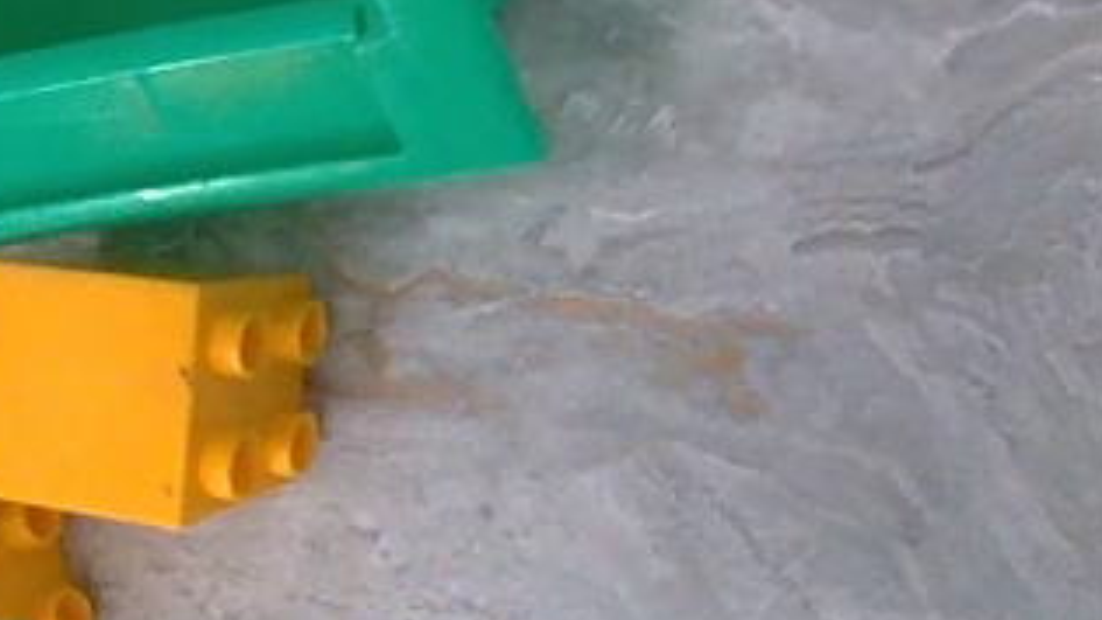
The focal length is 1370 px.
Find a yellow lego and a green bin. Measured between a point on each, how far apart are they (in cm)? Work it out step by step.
Yellow lego: at (127, 390), depth ~ 17.6 cm
Green bin: at (57, 159), depth ~ 17.1 cm
Gap across the image ~ 3.1 cm
Depth gap = 17.6 - 17.1 = 0.5 cm
Total distance = sqrt(gap across the image**2 + depth gap**2) = sqrt(3.1**2 + 0.5**2) = 3.1 cm
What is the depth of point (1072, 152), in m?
0.174
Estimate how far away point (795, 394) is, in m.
0.183
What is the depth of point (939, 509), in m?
0.177
